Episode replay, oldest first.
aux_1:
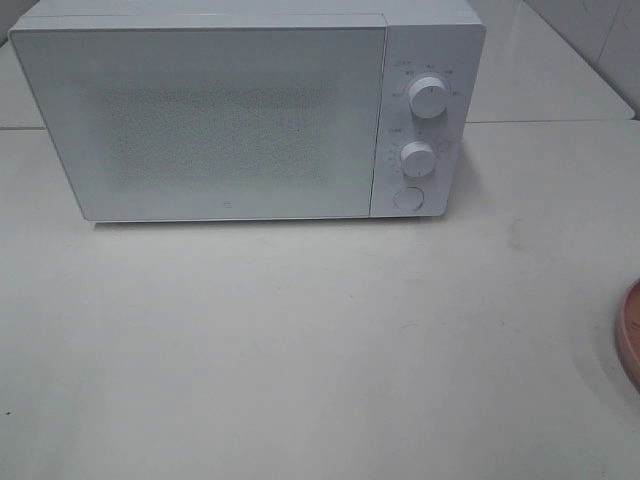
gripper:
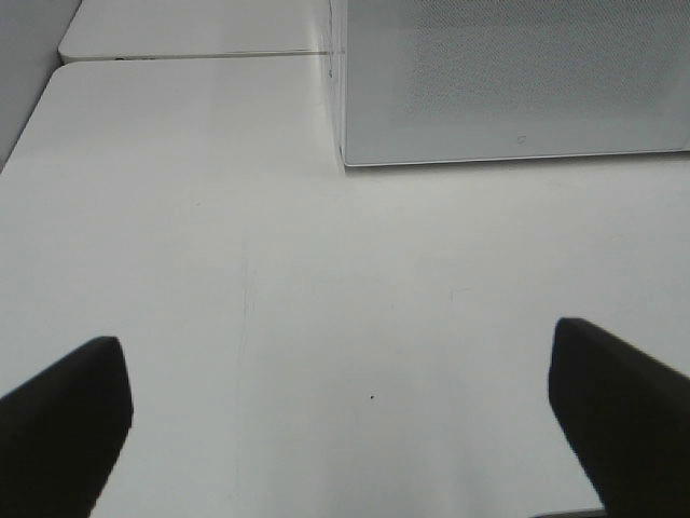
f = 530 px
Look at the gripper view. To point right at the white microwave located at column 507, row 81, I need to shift 6.0 inches to the right and 1.2 inches up.
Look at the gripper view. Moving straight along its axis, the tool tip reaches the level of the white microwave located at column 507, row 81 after 15.4 inches.
